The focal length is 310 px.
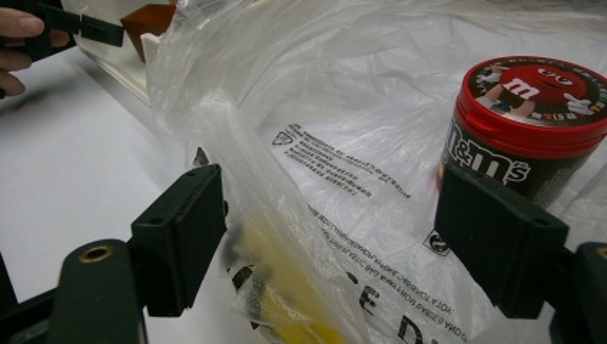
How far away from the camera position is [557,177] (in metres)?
0.14

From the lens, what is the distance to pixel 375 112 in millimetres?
262

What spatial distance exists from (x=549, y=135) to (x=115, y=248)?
0.16 meters

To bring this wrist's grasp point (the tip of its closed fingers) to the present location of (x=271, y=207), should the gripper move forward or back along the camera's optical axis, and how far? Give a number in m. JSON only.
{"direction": "forward", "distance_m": 0.039}

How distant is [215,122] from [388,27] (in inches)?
6.44

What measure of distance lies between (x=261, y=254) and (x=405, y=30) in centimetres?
22.5

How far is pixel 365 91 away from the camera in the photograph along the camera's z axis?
282 mm

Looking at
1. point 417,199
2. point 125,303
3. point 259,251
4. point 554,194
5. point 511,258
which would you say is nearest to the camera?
point 125,303

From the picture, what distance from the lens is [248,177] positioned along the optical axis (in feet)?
0.54

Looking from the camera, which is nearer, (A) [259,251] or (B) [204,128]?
(A) [259,251]

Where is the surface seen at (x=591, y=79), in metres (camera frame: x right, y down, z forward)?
(0.137, -0.044, 0.147)

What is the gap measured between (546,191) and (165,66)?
0.781 feet

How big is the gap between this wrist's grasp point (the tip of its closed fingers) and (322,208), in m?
0.09

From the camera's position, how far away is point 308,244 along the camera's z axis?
0.445ft

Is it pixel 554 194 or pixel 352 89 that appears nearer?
pixel 554 194

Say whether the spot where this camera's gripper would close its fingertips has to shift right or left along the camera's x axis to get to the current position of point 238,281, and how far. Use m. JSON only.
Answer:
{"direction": "left", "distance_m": 0.034}

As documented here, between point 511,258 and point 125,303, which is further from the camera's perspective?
point 511,258

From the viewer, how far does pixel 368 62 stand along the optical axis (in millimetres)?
294

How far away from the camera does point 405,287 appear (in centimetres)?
16.1

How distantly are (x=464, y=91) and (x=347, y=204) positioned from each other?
91 mm

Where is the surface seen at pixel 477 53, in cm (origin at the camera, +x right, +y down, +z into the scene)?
(15.0, -10.2, 26.4)

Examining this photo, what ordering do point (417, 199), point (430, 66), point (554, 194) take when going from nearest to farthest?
point (554, 194) → point (417, 199) → point (430, 66)

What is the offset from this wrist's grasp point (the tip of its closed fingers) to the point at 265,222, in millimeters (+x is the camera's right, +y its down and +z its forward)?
(-26, 15, 33)

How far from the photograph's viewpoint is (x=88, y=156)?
0.27 m

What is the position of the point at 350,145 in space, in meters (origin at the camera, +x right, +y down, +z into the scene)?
(0.036, -0.021, 0.237)

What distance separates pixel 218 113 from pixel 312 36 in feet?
0.30

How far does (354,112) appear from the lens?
0.872 ft
